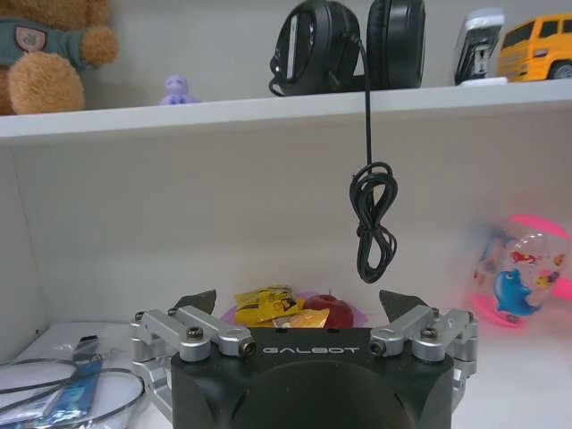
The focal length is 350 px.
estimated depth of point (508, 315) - 21.0 inches
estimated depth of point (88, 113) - 12.4 inches
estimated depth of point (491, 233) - 23.1 inches
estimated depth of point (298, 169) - 22.2 inches
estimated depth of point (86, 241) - 23.0 inches
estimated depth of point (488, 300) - 21.8 inches
